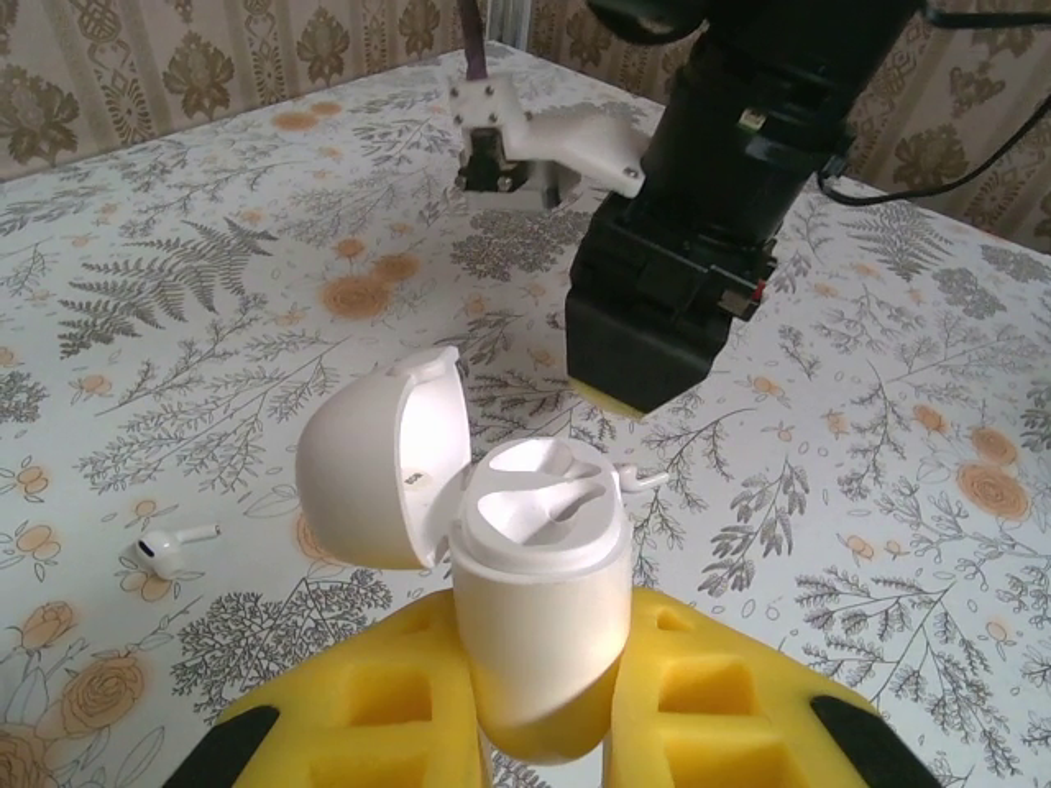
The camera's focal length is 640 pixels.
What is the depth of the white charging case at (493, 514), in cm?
6.9
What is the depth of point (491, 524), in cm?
7.2
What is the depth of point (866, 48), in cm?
18.3
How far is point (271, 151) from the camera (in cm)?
53.5
